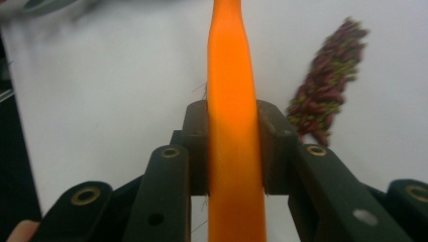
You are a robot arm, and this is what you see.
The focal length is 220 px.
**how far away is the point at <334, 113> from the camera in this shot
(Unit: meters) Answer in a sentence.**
The point at <334, 113> lies at roughly 0.178m from the camera.

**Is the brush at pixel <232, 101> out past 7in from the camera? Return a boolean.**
False

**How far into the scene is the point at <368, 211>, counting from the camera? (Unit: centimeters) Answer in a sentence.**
Measured from the camera, the point at <368, 211> is 4.9cm away.

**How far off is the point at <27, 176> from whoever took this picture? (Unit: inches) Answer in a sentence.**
The range from the camera to the point at <27, 176> is 7.8in.

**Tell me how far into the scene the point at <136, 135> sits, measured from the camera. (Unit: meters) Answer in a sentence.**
Measured from the camera, the point at <136, 135> is 0.199m away.

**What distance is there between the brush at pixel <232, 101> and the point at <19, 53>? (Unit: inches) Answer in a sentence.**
The distance separating the brush at pixel <232, 101> and the point at <19, 53> is roughly 12.3in.

